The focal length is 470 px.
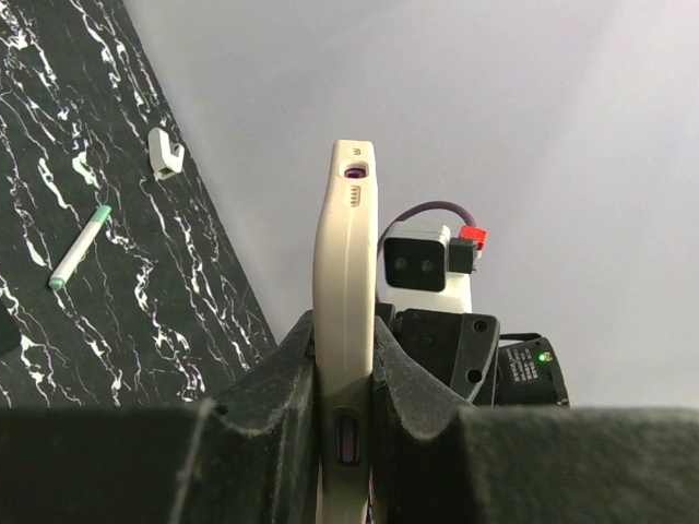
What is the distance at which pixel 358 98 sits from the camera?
2.308ft

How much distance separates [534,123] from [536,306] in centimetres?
27.3

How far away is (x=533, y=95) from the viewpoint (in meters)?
0.652

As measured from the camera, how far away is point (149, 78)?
0.690 m

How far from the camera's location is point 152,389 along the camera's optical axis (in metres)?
0.489

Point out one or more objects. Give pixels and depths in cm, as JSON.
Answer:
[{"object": "beige phone case", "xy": [345, 262], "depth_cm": 9.1}, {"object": "green pen", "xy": [79, 246], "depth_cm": 45.7}]

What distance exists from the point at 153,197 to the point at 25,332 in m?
0.262

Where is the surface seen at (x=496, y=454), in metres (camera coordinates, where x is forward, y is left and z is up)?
(0.032, -0.010, -0.013)

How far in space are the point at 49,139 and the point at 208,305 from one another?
0.884 ft

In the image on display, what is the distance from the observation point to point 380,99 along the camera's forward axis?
2.289ft

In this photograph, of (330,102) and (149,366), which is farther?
(330,102)

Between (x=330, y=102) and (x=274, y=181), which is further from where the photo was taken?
(x=274, y=181)

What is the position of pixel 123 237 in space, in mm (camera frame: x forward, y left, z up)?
(529, 253, 28)

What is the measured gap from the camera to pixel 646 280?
68.9 cm

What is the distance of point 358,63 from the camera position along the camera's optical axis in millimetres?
691

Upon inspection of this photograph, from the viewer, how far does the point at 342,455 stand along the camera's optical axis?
10.0 centimetres

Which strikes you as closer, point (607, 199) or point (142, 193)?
point (142, 193)

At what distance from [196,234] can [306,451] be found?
0.630 meters
